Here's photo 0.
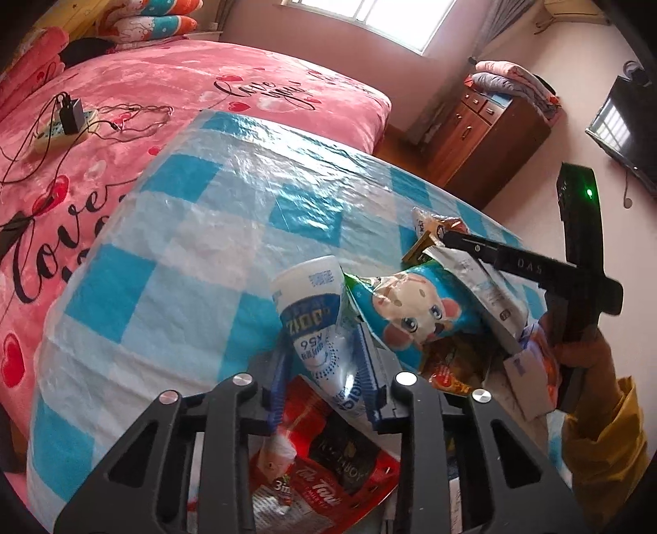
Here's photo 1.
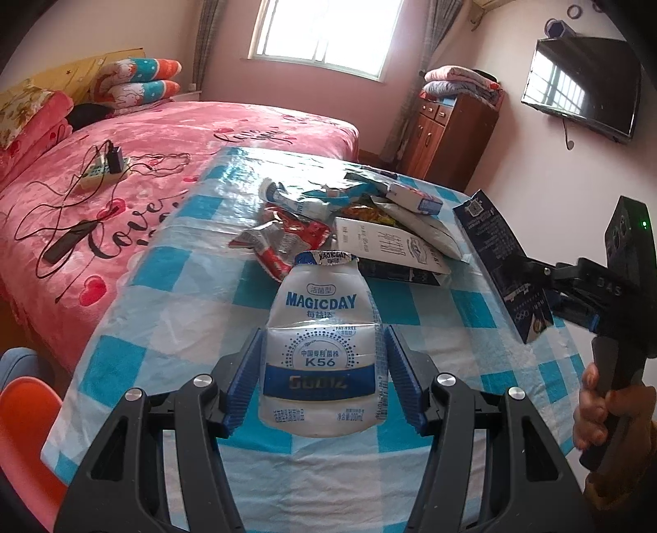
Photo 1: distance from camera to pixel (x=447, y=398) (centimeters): 6.5
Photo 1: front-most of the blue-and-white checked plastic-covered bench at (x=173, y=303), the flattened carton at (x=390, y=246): blue-and-white checked plastic-covered bench
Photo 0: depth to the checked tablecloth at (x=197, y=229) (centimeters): 15.1
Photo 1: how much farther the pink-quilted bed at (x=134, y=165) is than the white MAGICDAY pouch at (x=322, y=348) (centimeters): 44.2
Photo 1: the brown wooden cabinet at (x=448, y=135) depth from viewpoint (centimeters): 125.7
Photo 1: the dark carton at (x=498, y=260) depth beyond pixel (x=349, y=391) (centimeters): 7.4
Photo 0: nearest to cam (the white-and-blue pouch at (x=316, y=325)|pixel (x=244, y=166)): white-and-blue pouch at (x=316, y=325)
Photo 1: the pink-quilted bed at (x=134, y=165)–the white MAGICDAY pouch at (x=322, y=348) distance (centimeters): 79.2
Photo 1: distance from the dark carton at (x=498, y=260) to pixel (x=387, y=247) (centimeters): 11.2
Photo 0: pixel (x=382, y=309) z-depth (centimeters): 12.9
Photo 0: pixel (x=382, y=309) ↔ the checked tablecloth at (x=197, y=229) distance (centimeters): 12.6
